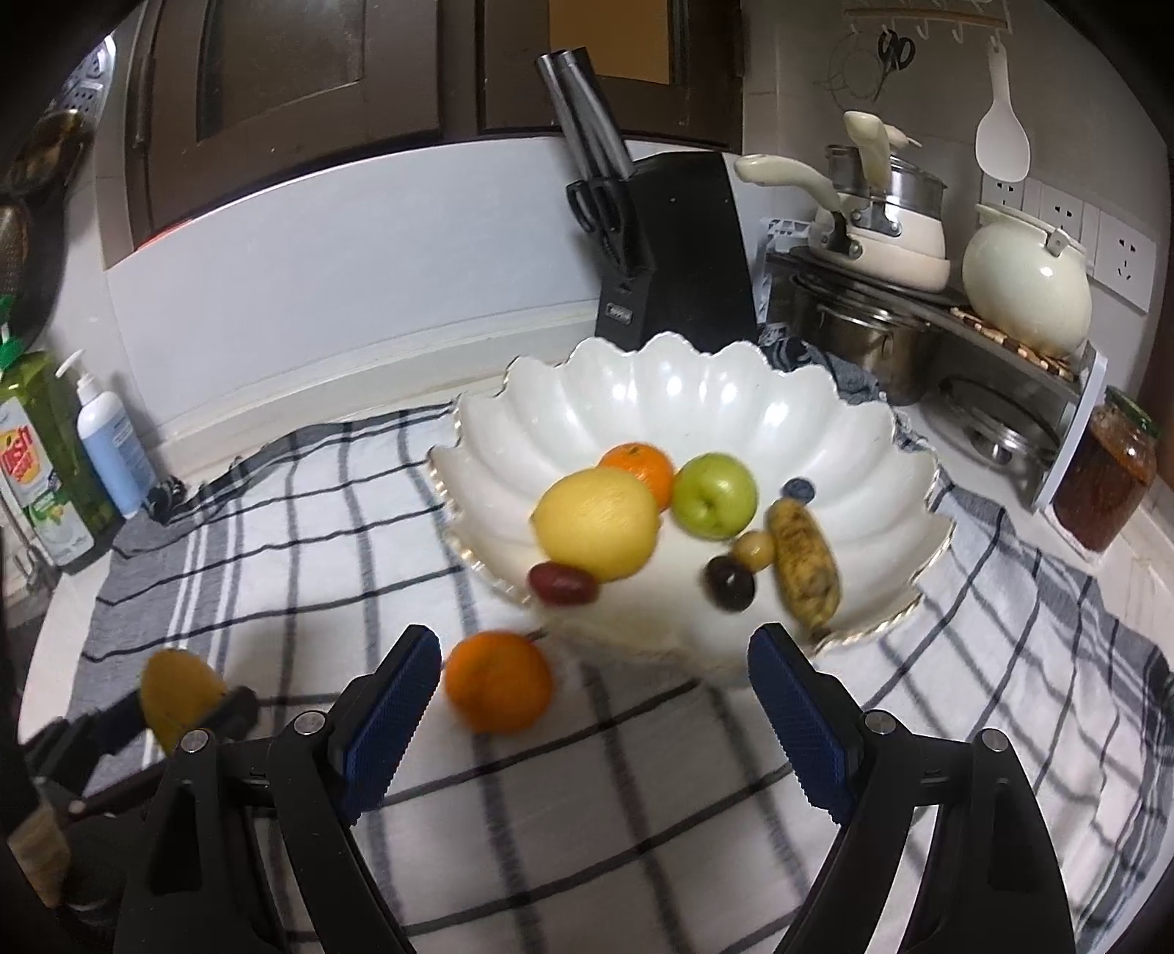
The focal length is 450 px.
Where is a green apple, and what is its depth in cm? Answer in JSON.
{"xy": [715, 492], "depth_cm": 23.3}
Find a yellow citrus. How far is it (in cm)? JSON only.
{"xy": [593, 522], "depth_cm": 20.7}
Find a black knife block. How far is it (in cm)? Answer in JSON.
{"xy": [675, 249], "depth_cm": 34.3}
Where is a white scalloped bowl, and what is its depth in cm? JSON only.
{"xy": [660, 397], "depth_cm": 34.3}
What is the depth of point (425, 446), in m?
0.355
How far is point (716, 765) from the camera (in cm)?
16.5
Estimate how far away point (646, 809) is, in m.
0.151
